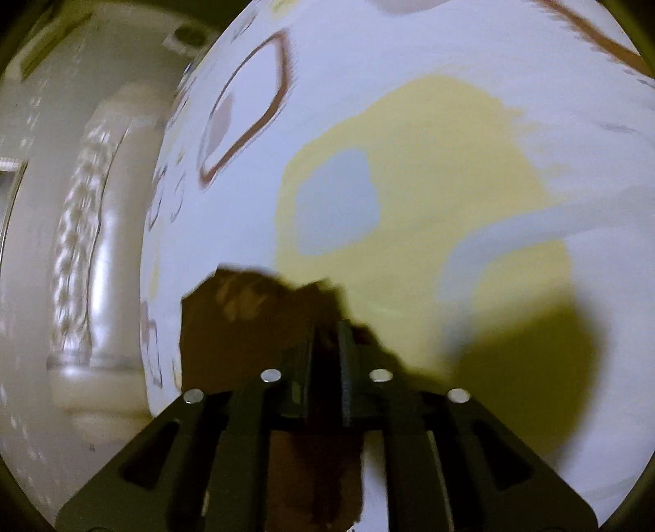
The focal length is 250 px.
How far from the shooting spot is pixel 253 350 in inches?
6.52

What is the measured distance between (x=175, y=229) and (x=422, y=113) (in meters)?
0.507

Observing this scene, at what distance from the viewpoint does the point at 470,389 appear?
0.291 feet

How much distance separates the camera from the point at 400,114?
0.412ft

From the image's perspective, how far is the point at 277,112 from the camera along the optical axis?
0.218 meters

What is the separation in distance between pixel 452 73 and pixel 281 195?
0.153 meters

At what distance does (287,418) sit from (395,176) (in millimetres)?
123

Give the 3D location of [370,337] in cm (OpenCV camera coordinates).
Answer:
(2.3, 4.0, 13.1)

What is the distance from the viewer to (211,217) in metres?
0.301

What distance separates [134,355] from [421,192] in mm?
1160

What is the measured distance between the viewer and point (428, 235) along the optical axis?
11.2 centimetres

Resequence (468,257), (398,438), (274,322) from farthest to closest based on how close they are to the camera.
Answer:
(274,322) > (468,257) > (398,438)

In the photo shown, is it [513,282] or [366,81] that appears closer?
[513,282]

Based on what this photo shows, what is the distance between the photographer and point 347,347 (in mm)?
91

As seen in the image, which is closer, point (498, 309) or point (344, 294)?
point (498, 309)

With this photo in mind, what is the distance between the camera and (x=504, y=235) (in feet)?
0.281

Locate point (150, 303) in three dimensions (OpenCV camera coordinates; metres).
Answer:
(-0.583, 0.133, 0.679)

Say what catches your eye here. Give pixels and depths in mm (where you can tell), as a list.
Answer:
- padded cream headboard (94, 254)
- bedsheet (430, 172): 113 mm
- brown garment (238, 327): 182 mm
